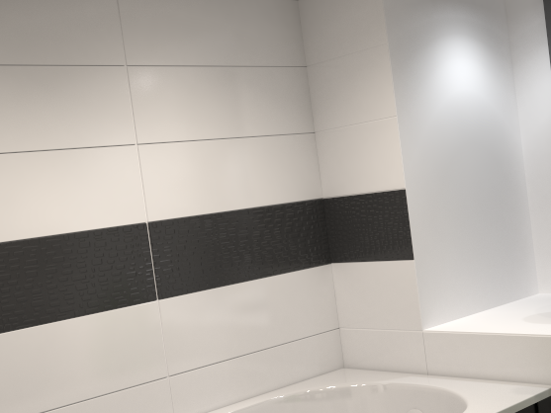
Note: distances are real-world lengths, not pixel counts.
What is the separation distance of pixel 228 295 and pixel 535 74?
66.9 inches

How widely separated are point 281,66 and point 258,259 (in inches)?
31.8

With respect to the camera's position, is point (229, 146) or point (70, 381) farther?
point (229, 146)

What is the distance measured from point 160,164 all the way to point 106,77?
1.19ft

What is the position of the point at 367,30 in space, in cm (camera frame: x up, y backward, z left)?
(69, -345, -36)

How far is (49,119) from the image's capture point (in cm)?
291

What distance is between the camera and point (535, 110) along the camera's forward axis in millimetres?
3889

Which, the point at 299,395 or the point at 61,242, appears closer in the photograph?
the point at 61,242

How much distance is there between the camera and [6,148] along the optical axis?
2.80 meters

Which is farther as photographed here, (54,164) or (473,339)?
(473,339)

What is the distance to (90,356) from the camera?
9.63ft

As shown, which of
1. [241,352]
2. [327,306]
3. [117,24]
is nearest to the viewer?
[117,24]

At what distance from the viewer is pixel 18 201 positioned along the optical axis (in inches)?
111

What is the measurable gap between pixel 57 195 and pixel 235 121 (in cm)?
83

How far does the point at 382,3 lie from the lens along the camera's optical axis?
3.38 metres

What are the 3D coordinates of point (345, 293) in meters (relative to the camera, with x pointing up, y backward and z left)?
(-0.37, -3.68, -0.30)

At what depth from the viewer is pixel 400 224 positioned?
11.2ft

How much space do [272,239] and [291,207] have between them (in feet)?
0.56

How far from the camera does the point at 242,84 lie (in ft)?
11.4

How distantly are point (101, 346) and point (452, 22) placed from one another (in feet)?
6.40

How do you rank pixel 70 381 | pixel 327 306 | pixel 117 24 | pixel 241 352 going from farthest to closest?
pixel 327 306 → pixel 241 352 → pixel 117 24 → pixel 70 381

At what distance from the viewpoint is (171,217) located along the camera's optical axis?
126 inches

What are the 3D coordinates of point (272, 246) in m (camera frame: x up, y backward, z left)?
(-0.16, -3.51, 0.01)
